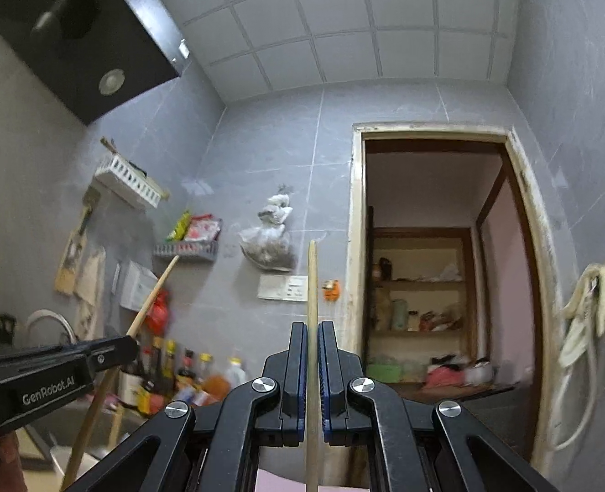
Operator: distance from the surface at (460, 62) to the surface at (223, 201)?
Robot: 1338 mm
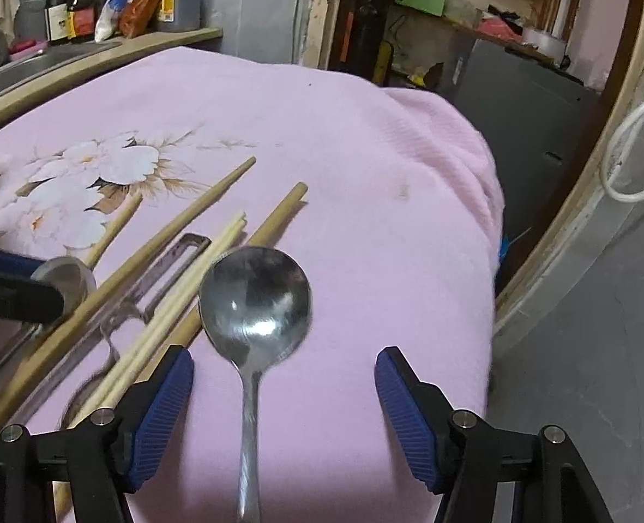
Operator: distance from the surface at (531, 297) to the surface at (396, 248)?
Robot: 846 mm
